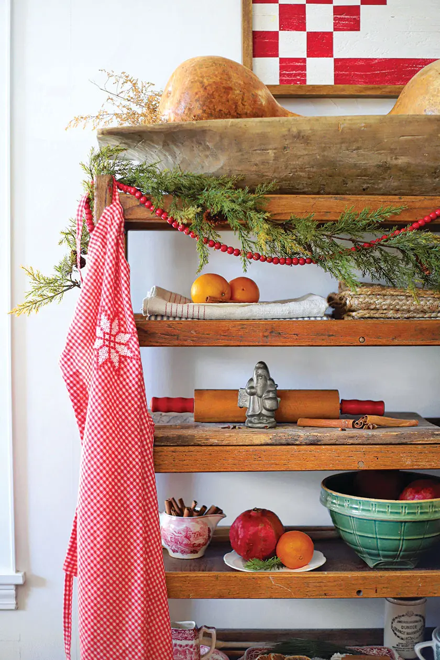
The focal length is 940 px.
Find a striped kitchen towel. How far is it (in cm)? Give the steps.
Location: (230, 310)
Edges: (143, 306), (325, 309)
Size in pixels = √((325 − 143)² + (309 − 306)²) = 182 px
Real size ≈ 33.9 cm
Distance = focal length × real size ÷ size in pixels = 940 × 33.9 ÷ 182 = 175.1 cm
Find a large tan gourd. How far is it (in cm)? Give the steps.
Location: (217, 92)
Edges: (164, 89), (297, 114)
Size in pixels = √((297 − 164)² + (114 − 89)²) = 135 px
Real size ≈ 24.1 cm
Distance = focal length × real size ÷ size in pixels = 940 × 24.1 ÷ 135 = 167.8 cm
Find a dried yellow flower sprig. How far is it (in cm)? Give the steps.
Location: (122, 103)
Edges: (66, 127), (160, 91)
Size in pixels = √((160 − 66)² + (127 − 91)²) = 101 px
Real size ≈ 20.9 cm
Distance = focal length × real size ÷ size in pixels = 940 × 20.9 ÷ 101 = 194.5 cm
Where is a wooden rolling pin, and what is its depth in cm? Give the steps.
Location: (285, 411)
Edges: (150, 405), (384, 405)
Size in pixels = 384 − 150 = 234 px
Real size ≈ 44.5 cm
Distance = focal length × real size ÷ size in pixels = 940 × 44.5 ÷ 234 = 178.8 cm
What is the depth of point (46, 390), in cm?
205.0
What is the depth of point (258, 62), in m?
2.017
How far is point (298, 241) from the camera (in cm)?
173.4
